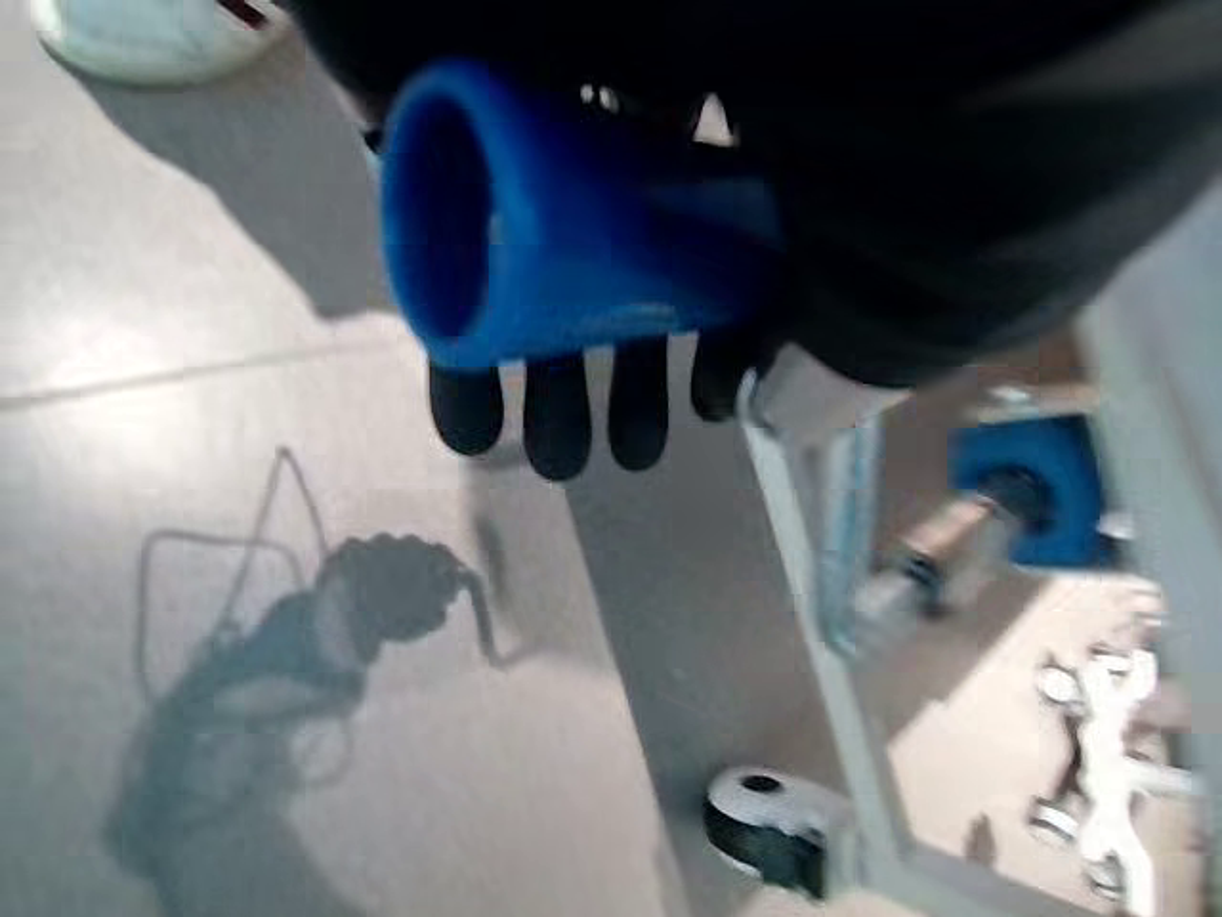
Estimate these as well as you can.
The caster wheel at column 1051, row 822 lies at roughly 948mm from the camera.
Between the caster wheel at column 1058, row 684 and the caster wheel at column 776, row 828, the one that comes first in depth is the caster wheel at column 776, row 828.
